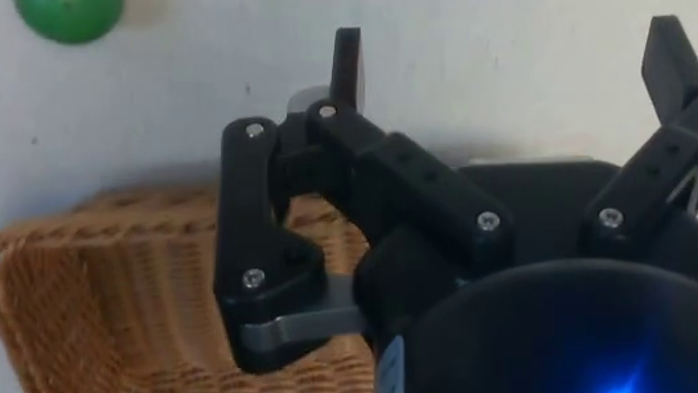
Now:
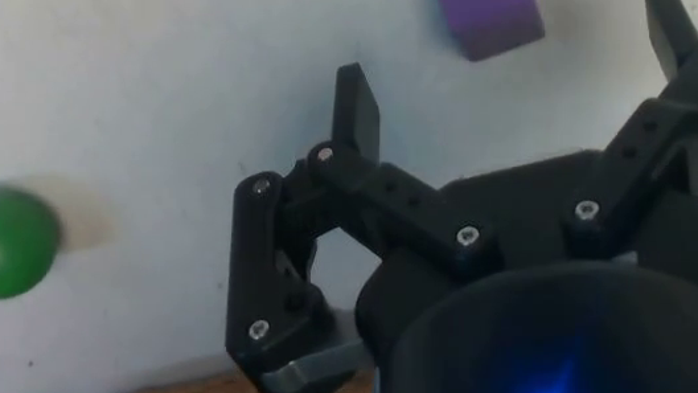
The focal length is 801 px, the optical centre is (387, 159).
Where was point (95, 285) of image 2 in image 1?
[127, 67]
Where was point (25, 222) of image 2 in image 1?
out of view
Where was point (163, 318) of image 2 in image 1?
[180, 113]
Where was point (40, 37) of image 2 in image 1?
out of view
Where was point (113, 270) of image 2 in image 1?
[149, 54]
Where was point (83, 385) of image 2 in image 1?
[78, 173]
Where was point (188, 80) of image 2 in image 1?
out of view
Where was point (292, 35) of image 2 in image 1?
out of view
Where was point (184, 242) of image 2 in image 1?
[226, 38]
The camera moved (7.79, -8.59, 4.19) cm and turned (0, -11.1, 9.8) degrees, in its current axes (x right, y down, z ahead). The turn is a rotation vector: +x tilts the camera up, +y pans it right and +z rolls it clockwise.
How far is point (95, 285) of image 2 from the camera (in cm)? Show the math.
Same point in image 1: (127, 67)
Lens distortion: small
With the camera's turn undone = (127, 67) rotated by (0, 11.1, -9.8) degrees = (278, 102)
Shift in x = 278 - 95 = 183 px
Pixels from centre = 278 - 387 = -109 px
Depth = (focal length * move right - pixels from centre * move ahead) / shift = (801 * 7.79 - (-109) * 4.19) / 183 = (6239.79 - (-456.71)) / 183 = 6696.5 / 183 = 36.6 cm
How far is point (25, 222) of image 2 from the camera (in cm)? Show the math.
Same point in image 1: out of view, so can't triangulate
Depth by eye: about 31.7 cm
